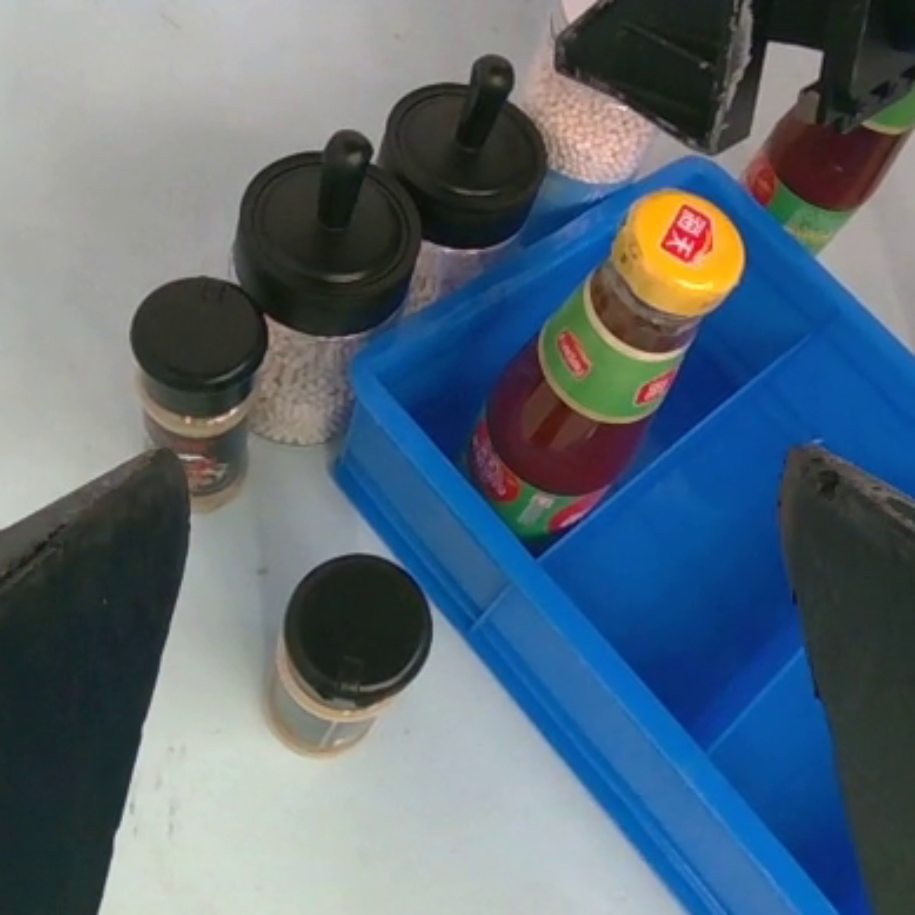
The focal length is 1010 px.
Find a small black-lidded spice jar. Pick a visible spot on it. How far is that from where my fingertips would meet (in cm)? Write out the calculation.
Where the fingertips would meet: pixel (480, 473), depth ≈ 14.9 cm
Small black-lidded spice jar: pixel (349, 650), depth ≈ 27.3 cm
Ahead = object depth − fingertip depth = 27.3 − 14.9 = 12.4 cm
Right of the fingertips ≈ -3.7 cm
Down from the fingertips ≈ 6.3 cm
Straight-line distance = √(ahead² + right² + down²) = √(12.4² + (-3.7)² + 6.3²) = 14.4 cm
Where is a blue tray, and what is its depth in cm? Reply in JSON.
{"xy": [518, 617], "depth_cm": 34.6}
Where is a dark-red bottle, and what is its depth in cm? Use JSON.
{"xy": [596, 372], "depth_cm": 28.8}
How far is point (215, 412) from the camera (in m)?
0.321
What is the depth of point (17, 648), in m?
0.096
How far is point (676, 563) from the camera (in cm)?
42.4
